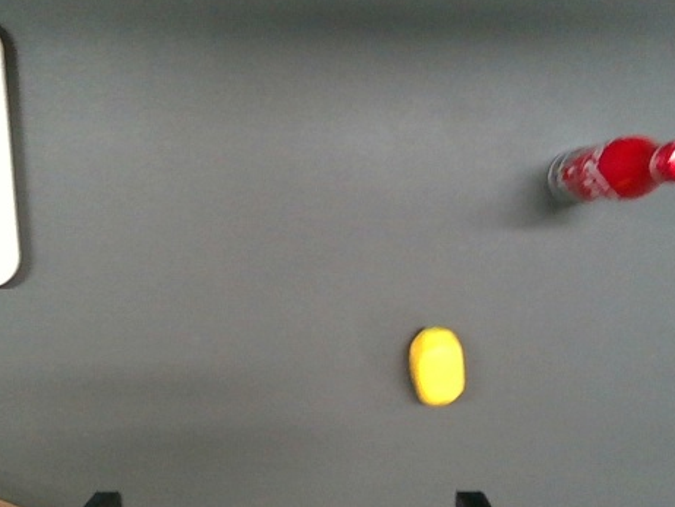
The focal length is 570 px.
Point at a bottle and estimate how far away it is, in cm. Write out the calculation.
Position in the image: (624, 168)
Endpoints: (626, 138), (628, 199)
Apparent span = sqrt((628 - 626)^2 + (199 - 138)^2) = 61 px
True span: about 4.8 cm
Depth = focal length * true span / apparent span = 570 * 4.8 / 61 = 44.9 cm
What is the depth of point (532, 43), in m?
0.538
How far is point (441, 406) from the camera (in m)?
0.599
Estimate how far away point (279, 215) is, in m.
0.566
